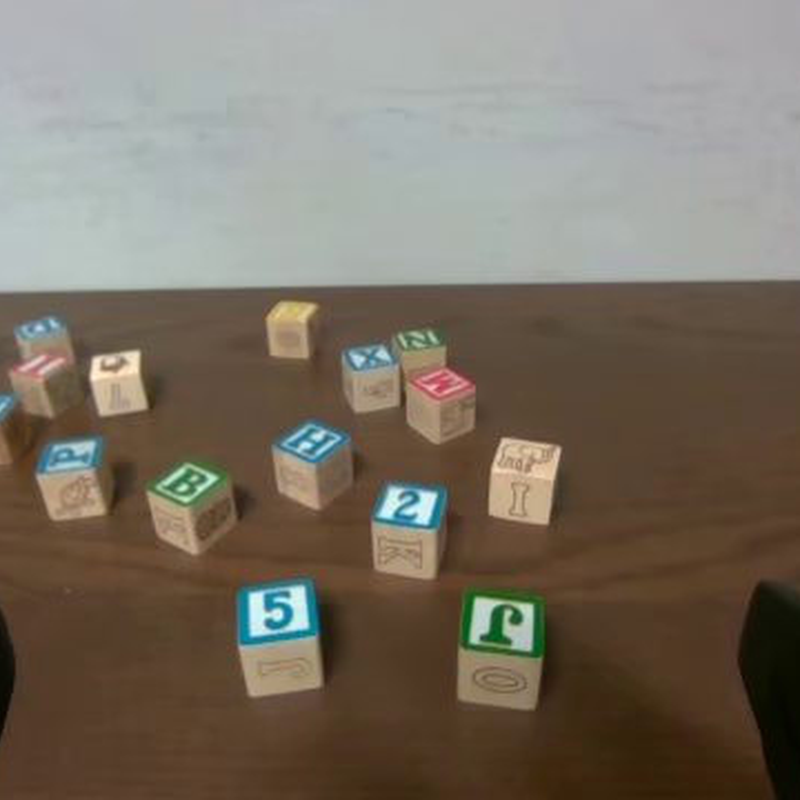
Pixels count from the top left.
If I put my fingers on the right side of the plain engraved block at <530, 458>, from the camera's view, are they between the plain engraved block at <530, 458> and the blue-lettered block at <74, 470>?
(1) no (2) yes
1
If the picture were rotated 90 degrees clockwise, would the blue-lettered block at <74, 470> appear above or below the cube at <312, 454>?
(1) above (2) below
1
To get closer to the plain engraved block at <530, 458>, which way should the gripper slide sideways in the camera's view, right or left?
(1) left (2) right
2
